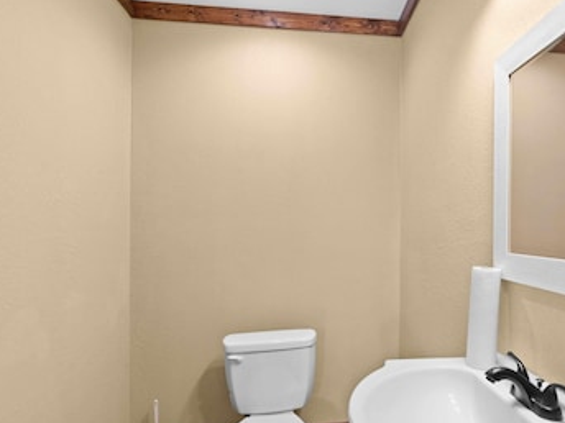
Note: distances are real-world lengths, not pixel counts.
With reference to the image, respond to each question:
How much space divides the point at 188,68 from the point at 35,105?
93 cm

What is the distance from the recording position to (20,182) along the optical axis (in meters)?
1.56

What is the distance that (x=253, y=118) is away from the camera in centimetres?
235

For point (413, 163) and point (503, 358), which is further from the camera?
point (413, 163)

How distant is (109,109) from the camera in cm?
220

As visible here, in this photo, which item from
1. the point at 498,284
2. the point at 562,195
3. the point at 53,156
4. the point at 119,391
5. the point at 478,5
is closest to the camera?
the point at 562,195

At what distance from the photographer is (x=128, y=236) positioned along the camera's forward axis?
7.71 ft

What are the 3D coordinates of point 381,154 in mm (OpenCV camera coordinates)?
(640, -342, 2296)

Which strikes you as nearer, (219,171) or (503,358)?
(503,358)

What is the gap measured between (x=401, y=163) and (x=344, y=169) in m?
0.36

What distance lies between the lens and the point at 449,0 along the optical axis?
1.57m

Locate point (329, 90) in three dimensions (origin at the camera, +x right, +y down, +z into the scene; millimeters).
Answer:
(318, -716, 2335)

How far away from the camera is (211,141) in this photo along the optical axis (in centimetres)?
235

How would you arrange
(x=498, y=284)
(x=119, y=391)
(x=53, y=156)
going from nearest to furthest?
(x=498, y=284) → (x=53, y=156) → (x=119, y=391)

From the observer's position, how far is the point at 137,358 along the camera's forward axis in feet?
7.54

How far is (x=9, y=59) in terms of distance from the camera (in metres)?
1.55

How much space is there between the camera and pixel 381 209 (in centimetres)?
227

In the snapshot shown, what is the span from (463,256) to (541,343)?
0.51 metres

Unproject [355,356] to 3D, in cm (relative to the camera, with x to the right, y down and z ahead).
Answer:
(47, 89, 221)

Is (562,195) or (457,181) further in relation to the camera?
(457,181)

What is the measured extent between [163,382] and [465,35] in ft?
7.60

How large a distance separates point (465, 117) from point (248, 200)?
1318mm

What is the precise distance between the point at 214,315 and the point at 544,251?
182 centimetres
